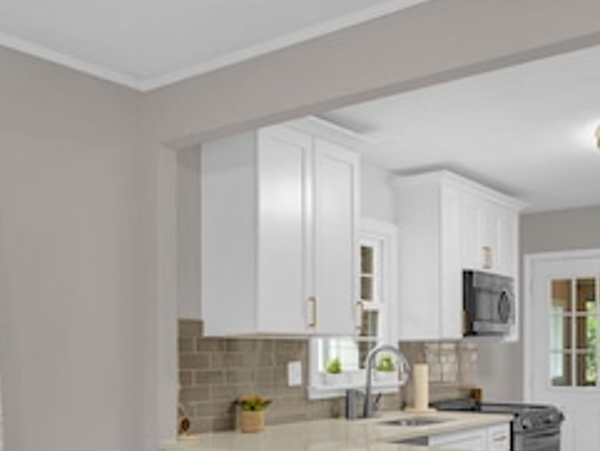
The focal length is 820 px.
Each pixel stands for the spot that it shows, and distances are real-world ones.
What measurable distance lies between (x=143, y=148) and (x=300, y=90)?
81cm

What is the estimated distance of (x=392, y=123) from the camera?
449 centimetres

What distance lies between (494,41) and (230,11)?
860mm

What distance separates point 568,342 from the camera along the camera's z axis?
7.23 metres

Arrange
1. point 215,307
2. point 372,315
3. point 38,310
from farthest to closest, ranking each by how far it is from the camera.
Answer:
point 372,315
point 215,307
point 38,310

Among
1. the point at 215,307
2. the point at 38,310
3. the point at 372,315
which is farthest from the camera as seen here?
the point at 372,315

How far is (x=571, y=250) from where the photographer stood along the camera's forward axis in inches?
285

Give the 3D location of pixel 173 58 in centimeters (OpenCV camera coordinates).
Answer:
(-52, -66, 339)

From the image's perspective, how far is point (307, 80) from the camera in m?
3.17

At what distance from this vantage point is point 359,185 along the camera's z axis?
4.82 meters

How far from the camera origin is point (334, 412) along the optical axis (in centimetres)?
490

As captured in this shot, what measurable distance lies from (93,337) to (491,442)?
286 centimetres

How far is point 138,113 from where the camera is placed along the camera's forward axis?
3.64 meters

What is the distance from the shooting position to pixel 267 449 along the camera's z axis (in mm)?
3250

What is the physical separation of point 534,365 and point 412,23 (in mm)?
4932

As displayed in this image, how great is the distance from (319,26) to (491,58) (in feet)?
2.09

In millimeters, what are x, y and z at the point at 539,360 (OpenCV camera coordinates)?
(1910, 1139, 7259)

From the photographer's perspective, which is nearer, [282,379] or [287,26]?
[287,26]

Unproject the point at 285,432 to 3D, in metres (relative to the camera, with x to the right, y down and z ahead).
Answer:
(-0.07, 1.00, 3.98)

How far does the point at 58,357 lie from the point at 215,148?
138cm

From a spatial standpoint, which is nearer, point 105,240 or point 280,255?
point 105,240

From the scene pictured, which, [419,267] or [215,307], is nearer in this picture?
[215,307]

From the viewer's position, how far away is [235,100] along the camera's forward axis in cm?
336
